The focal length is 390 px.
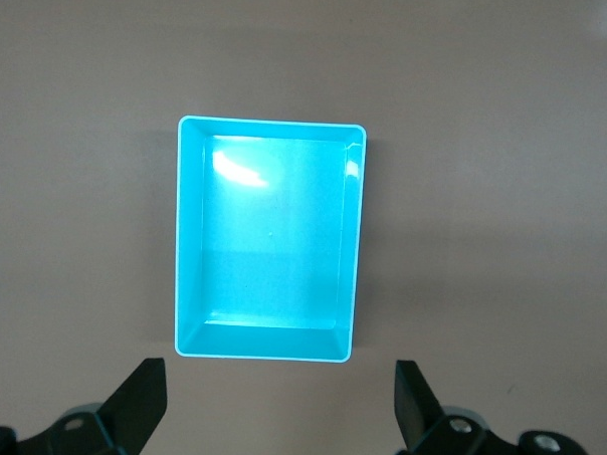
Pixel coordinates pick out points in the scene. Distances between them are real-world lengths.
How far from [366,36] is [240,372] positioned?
565 millimetres

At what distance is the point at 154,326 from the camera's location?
2.050 feet

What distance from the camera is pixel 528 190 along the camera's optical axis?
62.1 cm

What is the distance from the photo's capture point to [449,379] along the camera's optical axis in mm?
648

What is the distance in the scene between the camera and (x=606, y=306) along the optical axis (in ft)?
2.113

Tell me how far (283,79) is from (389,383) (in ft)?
1.700

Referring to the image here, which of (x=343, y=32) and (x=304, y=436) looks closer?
(x=343, y=32)

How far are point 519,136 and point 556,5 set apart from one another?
200 mm

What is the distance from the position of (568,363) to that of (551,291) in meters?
0.131

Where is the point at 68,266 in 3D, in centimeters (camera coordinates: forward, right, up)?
(61.1, -37.1, -6.2)

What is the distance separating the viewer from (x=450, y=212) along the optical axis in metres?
0.621

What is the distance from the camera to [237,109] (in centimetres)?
59.6

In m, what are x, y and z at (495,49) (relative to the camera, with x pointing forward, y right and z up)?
(0.598, 0.296, 0.273)

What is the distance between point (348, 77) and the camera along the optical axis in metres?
0.596

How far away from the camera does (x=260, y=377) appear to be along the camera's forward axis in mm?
638

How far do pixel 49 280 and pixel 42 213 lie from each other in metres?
0.107

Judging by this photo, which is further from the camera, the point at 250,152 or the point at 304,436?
the point at 304,436

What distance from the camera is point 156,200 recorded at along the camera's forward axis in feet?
1.986

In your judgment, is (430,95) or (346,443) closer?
(430,95)

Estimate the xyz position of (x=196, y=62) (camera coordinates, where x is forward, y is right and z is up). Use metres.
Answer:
(0.587, -0.161, 0.248)

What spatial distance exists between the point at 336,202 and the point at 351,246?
87 millimetres
